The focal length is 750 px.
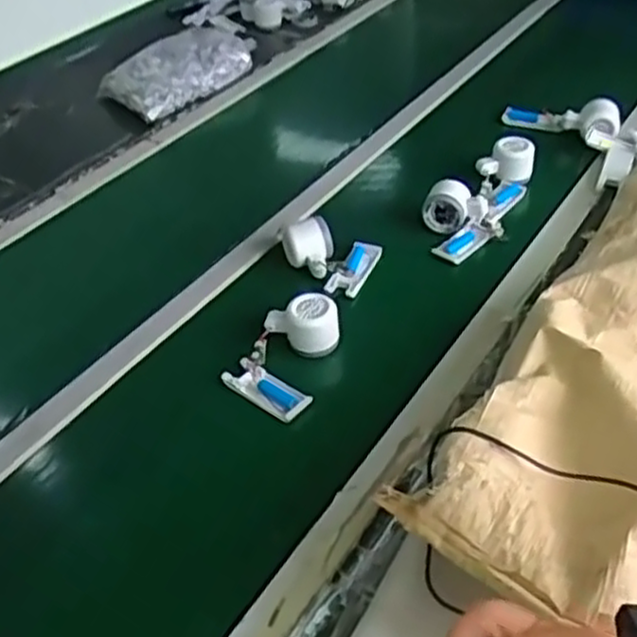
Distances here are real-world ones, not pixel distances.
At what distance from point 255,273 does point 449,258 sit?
0.823ft

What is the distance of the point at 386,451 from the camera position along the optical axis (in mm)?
751

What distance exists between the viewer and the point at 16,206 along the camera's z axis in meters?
1.140

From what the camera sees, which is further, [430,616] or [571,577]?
[430,616]

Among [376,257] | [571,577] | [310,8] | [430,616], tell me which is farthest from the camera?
[310,8]

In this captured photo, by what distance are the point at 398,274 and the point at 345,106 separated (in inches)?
40.06

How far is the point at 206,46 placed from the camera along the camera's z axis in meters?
1.393

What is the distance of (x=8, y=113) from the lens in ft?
4.549

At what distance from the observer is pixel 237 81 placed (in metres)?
1.405

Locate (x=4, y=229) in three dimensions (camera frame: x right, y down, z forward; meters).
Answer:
(-0.457, -0.129, 1.102)

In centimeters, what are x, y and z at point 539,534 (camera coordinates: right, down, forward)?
(16.2, 15.8, 54.5)

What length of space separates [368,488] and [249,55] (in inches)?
38.45

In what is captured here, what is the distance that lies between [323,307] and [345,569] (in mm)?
300

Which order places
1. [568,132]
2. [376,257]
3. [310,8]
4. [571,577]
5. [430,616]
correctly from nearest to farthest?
[571,577], [430,616], [376,257], [568,132], [310,8]

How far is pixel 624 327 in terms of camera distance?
735 millimetres

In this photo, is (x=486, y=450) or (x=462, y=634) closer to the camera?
(x=462, y=634)

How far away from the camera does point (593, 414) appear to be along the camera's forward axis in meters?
0.615

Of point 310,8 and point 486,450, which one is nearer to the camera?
point 486,450

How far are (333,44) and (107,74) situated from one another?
553mm

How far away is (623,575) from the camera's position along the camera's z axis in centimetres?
51.8

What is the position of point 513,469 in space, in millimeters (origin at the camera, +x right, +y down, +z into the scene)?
(149, 116, 572)

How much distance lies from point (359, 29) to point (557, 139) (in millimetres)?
698

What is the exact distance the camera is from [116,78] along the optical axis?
4.444ft
